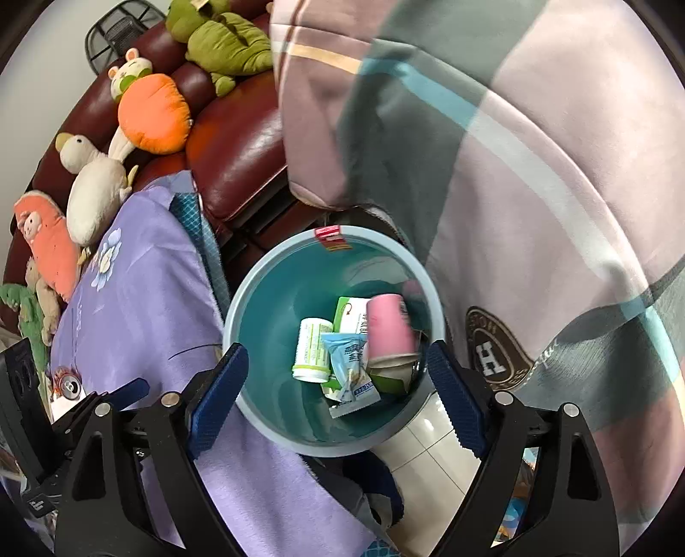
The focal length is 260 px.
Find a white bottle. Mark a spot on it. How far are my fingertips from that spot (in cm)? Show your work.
Where the fingertips would meet: pixel (341, 348), depth ≈ 12.9 cm
White bottle: pixel (313, 349), depth ≈ 36.1 cm
Ahead = object depth − fingertip depth = 36.1 − 12.9 = 23.2 cm
Right of the fingertips ≈ -3.8 cm
Down from the fingertips ≈ 6.8 cm
Distance = √(ahead² + right² + down²) = √(23.2² + (-3.8)² + 6.8²) = 24.5 cm
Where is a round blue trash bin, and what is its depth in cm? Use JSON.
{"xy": [240, 309], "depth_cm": 29.3}
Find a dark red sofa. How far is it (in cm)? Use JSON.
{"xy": [240, 146], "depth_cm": 47.8}
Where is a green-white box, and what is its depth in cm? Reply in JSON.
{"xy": [353, 313], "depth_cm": 40.0}
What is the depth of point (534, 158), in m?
0.086
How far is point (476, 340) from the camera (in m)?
0.183
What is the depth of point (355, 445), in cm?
19.3
